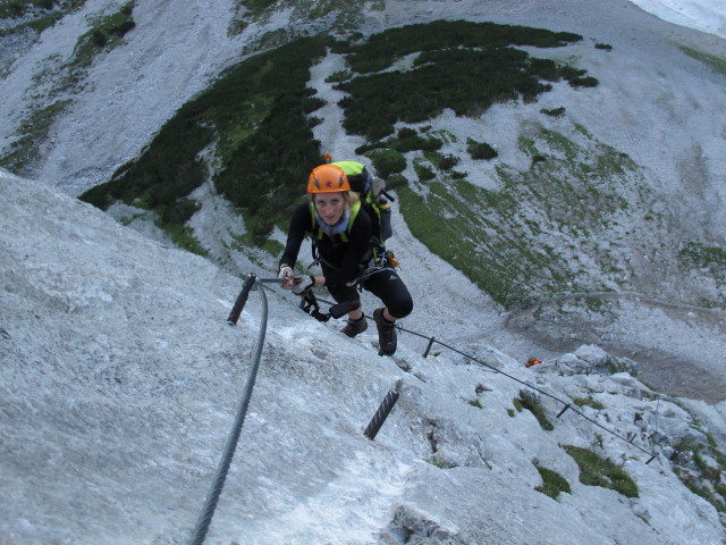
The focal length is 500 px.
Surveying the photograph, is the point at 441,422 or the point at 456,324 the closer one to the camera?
the point at 441,422

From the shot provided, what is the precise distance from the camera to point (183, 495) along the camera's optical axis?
4.19m

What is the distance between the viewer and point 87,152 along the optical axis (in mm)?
40969

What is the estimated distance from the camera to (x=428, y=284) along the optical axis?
22.2 metres

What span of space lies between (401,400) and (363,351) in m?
1.44

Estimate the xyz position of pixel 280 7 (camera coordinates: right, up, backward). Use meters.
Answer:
(-9.03, 29.08, -54.50)

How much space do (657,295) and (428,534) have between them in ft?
66.2

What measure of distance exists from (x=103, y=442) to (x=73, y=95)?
169ft

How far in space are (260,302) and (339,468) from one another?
13.7 ft

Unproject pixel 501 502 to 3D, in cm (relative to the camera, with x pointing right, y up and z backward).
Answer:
(172, -284, -614)

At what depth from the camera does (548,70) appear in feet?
113

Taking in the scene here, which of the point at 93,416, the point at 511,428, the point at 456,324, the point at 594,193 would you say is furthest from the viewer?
the point at 594,193

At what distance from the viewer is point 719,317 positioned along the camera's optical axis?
20188 millimetres

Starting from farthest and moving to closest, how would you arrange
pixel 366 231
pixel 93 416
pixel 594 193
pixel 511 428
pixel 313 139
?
pixel 313 139 > pixel 594 193 > pixel 511 428 > pixel 366 231 > pixel 93 416

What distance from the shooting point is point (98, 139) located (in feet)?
138

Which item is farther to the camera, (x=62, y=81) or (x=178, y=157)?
(x=62, y=81)

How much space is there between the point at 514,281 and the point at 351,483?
18.1 m

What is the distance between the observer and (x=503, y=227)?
24.3 m

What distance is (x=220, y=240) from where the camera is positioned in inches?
1027

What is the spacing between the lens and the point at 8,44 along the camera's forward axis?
50594 millimetres

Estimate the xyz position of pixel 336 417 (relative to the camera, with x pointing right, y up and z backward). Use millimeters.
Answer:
(-350, -1900, -6520)

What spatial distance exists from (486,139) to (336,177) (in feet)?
82.6

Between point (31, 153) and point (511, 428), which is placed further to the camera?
point (31, 153)
